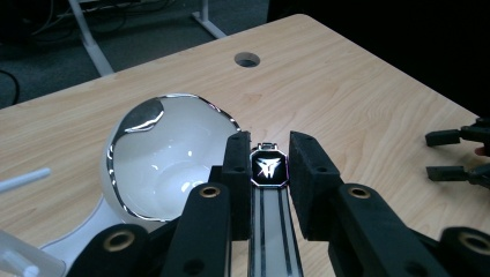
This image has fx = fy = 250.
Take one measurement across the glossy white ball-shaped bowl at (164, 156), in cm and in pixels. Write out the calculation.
Physical size ≈ 12.5 cm
Opposite edges: (119, 205), (205, 101)
Apparent size = √((205 − 119)² + (205 − 101)²) = 135 px
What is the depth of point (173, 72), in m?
0.430
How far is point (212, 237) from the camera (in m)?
0.055
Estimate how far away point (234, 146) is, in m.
0.097
